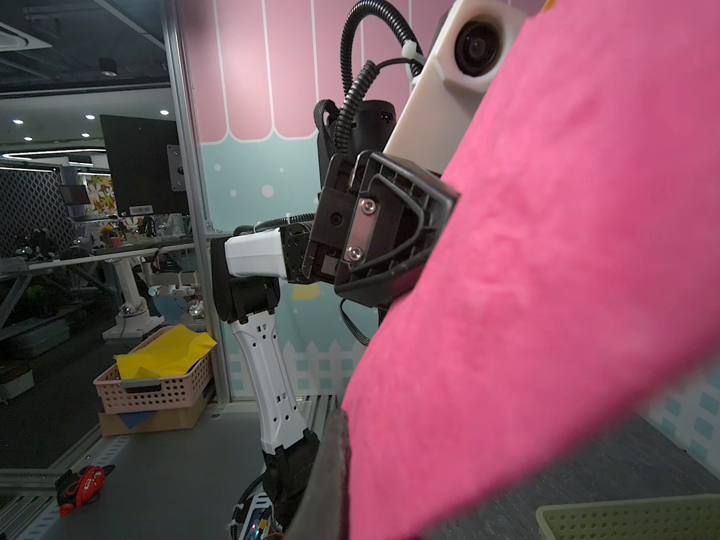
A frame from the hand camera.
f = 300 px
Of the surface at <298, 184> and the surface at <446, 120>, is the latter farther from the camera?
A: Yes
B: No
B
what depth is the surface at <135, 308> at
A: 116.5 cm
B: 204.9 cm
A
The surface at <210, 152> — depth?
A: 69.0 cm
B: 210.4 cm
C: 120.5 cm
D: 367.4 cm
A
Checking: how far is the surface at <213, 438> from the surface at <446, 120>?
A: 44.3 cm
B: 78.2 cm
B
